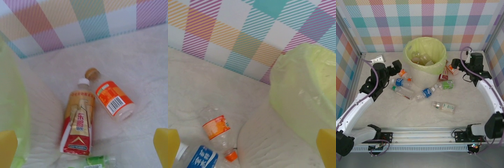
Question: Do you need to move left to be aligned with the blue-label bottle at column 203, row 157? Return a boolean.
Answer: True

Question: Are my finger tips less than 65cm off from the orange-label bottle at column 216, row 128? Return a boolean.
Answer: True

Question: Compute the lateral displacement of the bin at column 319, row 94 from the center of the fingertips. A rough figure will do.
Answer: Right: 8cm

